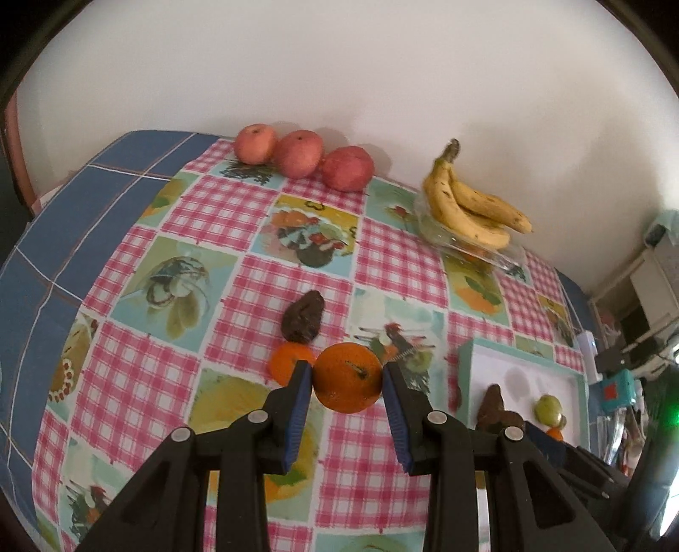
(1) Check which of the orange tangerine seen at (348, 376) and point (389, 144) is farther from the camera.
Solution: Point (389, 144)
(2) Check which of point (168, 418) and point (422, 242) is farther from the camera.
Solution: Point (422, 242)
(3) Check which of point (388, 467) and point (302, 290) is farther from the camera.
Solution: Point (302, 290)
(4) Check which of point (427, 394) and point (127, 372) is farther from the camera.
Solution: Point (427, 394)
